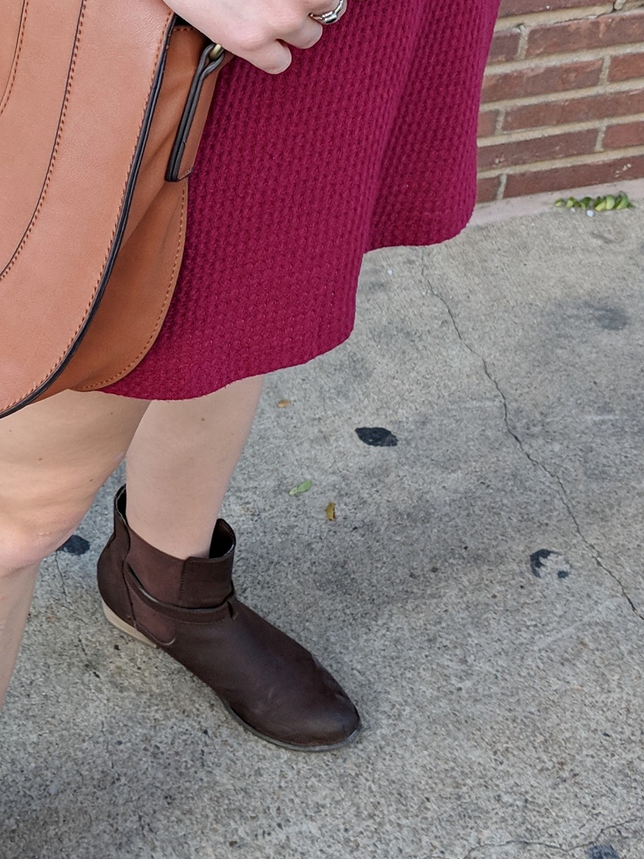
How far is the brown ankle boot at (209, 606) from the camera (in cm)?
171.2
